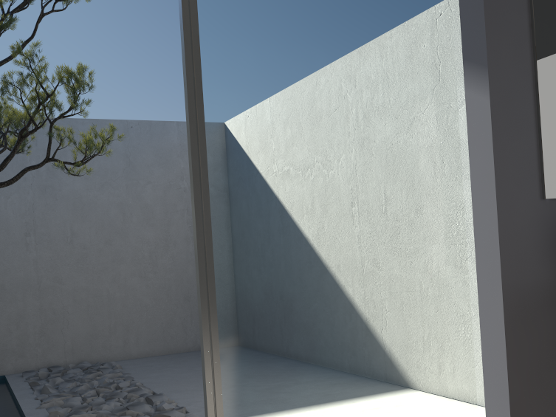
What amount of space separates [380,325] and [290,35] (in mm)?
848

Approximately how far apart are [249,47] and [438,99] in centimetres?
64

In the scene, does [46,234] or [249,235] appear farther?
[46,234]

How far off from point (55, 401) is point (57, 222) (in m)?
2.55

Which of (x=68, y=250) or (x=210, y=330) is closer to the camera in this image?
(x=210, y=330)

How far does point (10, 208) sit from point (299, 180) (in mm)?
5890

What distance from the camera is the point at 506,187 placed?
77.5 inches

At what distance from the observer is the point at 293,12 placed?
5.99 feet

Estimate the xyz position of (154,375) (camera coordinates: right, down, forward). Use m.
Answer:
(-1.19, 1.61, 6.19)

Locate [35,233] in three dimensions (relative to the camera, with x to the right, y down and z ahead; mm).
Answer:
(-2626, 271, 6991)

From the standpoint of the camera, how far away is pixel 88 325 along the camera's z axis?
715 cm

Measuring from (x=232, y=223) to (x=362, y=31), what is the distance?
698mm

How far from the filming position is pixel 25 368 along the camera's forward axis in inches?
268

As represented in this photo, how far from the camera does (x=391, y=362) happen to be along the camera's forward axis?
1.87 meters

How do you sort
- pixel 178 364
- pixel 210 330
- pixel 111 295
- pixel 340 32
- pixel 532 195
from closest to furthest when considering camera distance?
pixel 210 330, pixel 340 32, pixel 532 195, pixel 178 364, pixel 111 295

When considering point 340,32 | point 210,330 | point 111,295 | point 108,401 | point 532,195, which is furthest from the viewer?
point 111,295

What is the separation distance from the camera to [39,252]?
699 cm

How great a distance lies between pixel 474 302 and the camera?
6.65 feet

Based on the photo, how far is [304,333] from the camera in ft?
5.75

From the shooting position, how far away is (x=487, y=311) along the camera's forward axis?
198cm

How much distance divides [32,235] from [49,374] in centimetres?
152

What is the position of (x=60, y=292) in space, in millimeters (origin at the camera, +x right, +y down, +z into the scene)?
(-2391, 922, 7044)

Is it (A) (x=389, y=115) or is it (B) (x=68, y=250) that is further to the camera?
(B) (x=68, y=250)
